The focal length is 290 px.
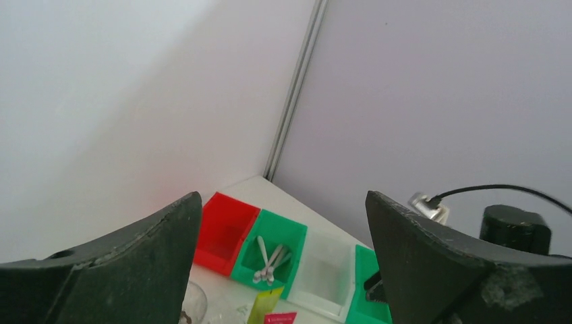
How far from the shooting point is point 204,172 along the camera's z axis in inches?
29.85

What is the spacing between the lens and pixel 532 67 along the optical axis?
594 millimetres

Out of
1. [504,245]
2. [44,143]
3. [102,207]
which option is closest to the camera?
[504,245]

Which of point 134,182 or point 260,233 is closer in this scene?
point 134,182

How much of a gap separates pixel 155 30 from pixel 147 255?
0.493m

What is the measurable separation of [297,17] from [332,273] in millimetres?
653

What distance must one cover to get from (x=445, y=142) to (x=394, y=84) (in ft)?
0.633

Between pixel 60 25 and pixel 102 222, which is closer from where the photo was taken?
pixel 60 25

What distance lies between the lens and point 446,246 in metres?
0.078

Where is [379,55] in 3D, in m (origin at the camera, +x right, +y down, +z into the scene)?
(0.239, -0.279, 0.751)

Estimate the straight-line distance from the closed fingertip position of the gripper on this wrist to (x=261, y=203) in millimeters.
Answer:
722

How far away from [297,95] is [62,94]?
0.613 meters

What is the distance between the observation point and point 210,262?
0.576 metres

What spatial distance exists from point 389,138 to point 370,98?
12.2 centimetres

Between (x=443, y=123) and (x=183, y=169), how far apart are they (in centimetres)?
64.1

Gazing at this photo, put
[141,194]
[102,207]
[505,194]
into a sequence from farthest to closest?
[505,194] > [141,194] > [102,207]

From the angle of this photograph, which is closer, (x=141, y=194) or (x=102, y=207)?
(x=102, y=207)

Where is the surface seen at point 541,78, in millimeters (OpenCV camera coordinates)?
(523, -173, 591)

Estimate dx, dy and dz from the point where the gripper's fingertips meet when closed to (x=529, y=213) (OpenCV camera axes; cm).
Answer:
(32.0, 4.9, 22.9)

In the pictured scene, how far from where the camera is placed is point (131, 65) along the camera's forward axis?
47.4cm

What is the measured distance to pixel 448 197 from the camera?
29.11 inches

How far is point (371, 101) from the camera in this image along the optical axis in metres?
0.791

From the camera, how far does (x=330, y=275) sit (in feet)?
2.255

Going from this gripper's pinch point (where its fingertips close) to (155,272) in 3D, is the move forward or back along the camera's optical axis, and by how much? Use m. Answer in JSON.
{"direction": "back", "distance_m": 0.054}

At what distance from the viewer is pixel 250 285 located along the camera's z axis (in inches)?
22.82

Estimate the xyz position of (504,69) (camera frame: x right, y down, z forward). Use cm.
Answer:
(46.8, -20.2, 61.8)

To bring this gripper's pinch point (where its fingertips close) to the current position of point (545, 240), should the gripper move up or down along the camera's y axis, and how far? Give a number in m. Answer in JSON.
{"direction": "down", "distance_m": 0.077}
